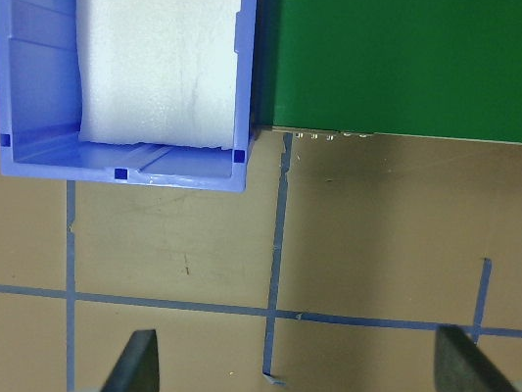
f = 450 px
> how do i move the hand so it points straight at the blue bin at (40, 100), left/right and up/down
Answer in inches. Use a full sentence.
Relative to where the gripper currently aims, the blue bin at (40, 100) lies 8.1 in to the left and 3.8 in up.
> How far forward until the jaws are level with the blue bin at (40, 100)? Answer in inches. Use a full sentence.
Ignoring sideways offset, the blue bin at (40, 100) is ahead of the fingertips along the gripper's axis by 9.9 in.
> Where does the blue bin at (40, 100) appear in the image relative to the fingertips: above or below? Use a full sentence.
In the image, the blue bin at (40, 100) is above the fingertips.
